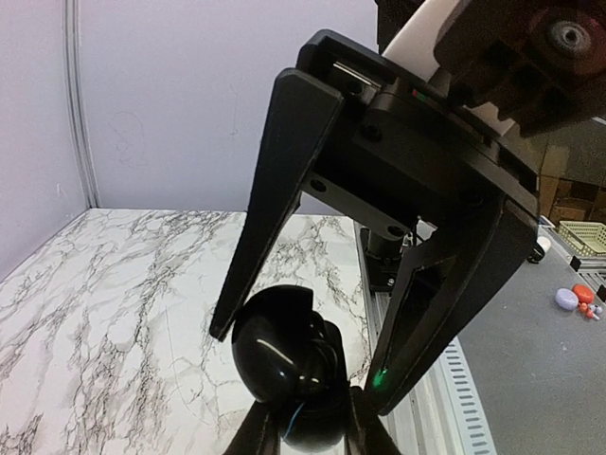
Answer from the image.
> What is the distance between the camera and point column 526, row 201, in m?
Approximately 0.088 meters.
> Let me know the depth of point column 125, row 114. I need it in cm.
Approximately 67.7 centimeters.
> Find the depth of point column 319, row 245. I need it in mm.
Approximately 603 millimeters.
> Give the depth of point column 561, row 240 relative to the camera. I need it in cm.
Approximately 64.8 centimeters.
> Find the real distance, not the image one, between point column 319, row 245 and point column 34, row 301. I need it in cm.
Approximately 54.3 centimeters.
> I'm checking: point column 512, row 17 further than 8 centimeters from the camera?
No.
